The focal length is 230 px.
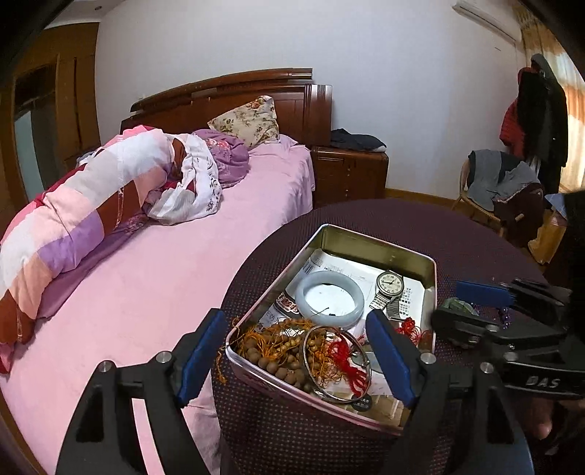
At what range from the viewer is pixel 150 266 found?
1.601ft

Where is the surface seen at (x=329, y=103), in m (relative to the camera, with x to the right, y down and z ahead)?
(0.240, -1.027, 1.302)

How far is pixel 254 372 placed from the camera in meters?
0.13

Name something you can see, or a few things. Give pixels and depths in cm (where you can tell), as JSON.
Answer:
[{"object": "steel wristwatch", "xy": [390, 283], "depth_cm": 24.3}, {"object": "red knotted tassel", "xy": [344, 356], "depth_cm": 16.9}, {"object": "pale jade bangle", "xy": [357, 307]}, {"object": "pink bed", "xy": [146, 274], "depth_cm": 46.5}, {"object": "silver bangle", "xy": [306, 367]}, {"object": "wooden nightstand", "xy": [351, 172], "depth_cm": 143.5}]

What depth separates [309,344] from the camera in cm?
16.6

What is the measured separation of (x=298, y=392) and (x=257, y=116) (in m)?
1.55

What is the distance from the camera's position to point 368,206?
416 mm

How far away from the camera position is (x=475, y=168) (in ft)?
3.46

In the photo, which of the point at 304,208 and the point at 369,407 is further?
the point at 304,208

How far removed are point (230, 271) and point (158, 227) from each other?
14.09 inches

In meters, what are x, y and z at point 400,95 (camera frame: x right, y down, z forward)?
(0.849, -1.251, 1.328)

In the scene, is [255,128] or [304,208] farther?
[255,128]

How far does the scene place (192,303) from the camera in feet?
1.35

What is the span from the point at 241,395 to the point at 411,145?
79.88 inches

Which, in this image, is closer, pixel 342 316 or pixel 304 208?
pixel 342 316

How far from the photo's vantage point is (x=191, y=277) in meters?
0.47

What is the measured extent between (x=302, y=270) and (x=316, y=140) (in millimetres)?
1445

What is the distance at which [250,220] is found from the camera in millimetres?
669
